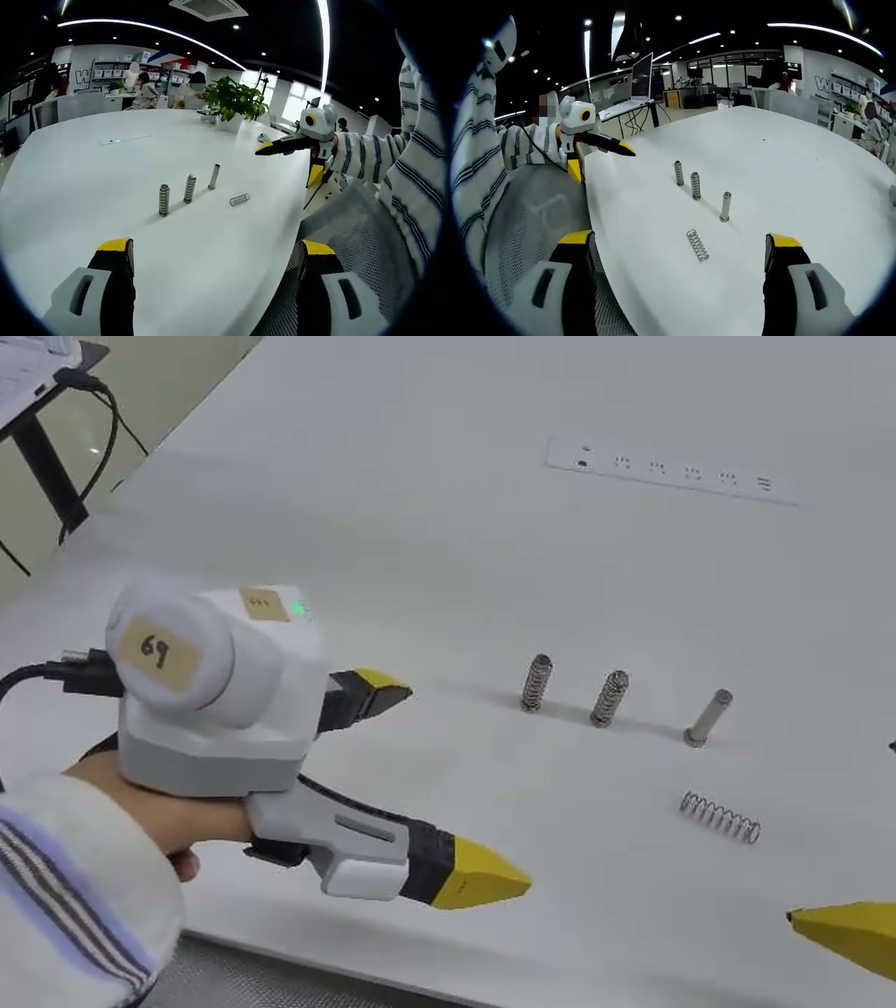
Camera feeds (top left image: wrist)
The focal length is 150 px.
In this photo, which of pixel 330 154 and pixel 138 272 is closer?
pixel 138 272

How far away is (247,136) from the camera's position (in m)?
0.886

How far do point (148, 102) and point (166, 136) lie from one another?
6.878 ft

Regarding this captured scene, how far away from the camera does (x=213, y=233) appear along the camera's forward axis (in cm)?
22.5

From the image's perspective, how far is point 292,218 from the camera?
0.305 meters

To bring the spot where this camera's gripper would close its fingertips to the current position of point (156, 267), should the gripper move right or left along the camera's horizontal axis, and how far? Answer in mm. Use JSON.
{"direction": "left", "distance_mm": 85}

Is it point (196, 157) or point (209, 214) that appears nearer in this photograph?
point (209, 214)

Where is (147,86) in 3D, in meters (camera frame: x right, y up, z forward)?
(-1.207, 1.453, 1.916)

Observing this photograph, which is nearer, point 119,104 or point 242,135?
point 242,135

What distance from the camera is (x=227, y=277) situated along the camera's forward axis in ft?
0.533

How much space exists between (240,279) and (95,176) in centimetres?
34.5

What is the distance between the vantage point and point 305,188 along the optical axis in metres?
0.464

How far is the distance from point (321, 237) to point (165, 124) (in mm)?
771

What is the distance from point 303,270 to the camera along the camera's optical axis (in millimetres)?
62

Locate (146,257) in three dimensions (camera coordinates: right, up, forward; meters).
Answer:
(-0.098, -0.110, 0.155)

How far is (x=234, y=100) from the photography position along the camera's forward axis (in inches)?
29.03

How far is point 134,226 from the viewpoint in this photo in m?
0.191

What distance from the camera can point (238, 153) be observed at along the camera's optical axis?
1.900ft

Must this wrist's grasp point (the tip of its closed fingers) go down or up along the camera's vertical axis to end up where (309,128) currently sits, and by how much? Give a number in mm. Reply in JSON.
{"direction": "up", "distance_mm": 158}

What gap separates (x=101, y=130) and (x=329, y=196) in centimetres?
337.3

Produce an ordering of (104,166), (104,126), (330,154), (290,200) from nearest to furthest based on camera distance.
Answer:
1. (330,154)
2. (104,166)
3. (290,200)
4. (104,126)

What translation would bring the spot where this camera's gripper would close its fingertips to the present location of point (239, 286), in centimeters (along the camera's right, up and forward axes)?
(2.2, -9.0, 3.8)

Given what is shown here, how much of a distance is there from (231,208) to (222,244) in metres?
0.093

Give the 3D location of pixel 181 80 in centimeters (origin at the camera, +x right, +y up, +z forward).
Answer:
(-151.5, 362.4, 472.0)

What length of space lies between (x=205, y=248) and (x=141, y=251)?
0.093m

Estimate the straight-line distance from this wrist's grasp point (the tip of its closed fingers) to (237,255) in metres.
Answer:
0.107

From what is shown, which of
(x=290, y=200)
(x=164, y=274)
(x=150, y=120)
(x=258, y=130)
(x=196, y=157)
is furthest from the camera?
(x=258, y=130)
